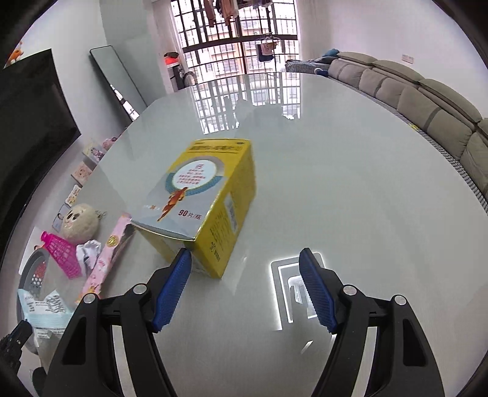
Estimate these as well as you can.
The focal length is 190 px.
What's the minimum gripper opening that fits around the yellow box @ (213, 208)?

approximately 8 cm

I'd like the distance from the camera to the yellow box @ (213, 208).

approximately 11 cm

